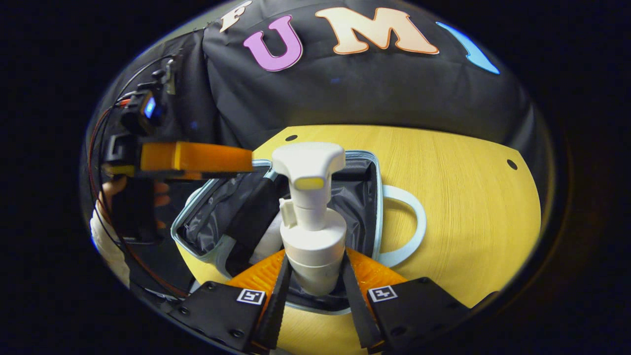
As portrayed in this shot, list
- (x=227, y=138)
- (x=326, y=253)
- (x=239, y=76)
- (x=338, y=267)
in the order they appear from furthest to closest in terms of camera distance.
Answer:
(x=227, y=138)
(x=239, y=76)
(x=338, y=267)
(x=326, y=253)

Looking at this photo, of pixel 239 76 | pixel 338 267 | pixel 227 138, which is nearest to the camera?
pixel 338 267

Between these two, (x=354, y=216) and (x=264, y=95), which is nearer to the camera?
(x=354, y=216)

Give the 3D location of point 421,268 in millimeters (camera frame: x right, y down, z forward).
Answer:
(166, 153, 170)

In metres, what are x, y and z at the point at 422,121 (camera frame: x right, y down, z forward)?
(0.383, -0.248, 0.433)

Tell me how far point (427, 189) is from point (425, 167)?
0.087 m

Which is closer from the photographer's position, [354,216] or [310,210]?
[310,210]

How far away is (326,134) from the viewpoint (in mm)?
602

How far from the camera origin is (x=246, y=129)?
880mm

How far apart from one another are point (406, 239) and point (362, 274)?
0.185 metres

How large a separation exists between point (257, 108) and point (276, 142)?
0.916 ft

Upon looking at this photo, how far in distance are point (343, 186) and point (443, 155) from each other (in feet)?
1.058

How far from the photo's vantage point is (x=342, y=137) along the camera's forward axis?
1.803 ft

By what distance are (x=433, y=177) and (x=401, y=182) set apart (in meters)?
0.087

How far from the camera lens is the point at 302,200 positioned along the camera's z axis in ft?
0.264

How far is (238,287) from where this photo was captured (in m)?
0.065

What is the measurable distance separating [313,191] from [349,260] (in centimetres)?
7.8

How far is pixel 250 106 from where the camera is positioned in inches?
28.25

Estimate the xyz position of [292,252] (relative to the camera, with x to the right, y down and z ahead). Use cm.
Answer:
(-1.5, 5.2, 9.4)

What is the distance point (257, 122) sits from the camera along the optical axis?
797 mm

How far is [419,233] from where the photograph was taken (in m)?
0.176

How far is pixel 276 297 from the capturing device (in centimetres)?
6.6

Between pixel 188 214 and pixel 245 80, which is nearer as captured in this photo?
pixel 188 214
